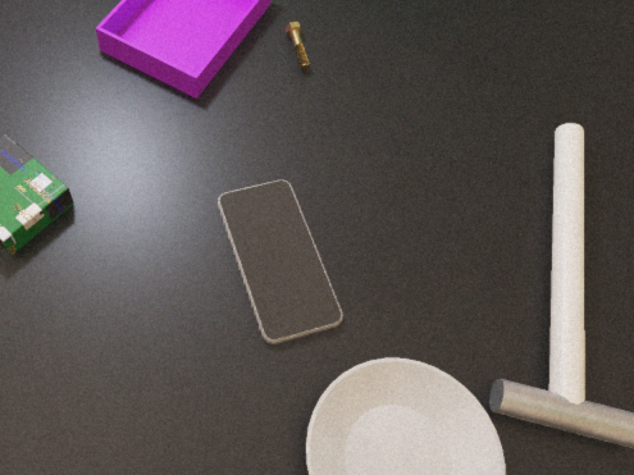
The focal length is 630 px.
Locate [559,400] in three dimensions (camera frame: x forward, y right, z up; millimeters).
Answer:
(513, 184, -125)

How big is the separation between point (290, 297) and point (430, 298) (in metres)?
0.124

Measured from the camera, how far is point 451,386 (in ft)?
1.664

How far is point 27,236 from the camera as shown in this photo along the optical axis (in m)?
0.512

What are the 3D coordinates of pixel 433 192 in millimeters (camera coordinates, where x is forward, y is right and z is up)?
(614, 108, 42)

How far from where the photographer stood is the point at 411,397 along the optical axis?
511mm

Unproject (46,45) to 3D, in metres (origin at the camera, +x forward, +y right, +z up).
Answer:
(0.618, -0.277, 0.198)

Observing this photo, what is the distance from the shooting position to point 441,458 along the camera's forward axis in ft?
1.630

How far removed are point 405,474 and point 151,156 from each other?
13.78 inches

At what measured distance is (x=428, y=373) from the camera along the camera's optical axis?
50.9 cm

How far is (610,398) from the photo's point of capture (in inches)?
21.64

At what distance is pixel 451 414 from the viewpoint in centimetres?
50.7

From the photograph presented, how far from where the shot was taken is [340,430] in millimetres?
488

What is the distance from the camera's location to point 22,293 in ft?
1.632

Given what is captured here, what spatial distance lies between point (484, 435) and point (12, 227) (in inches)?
16.09
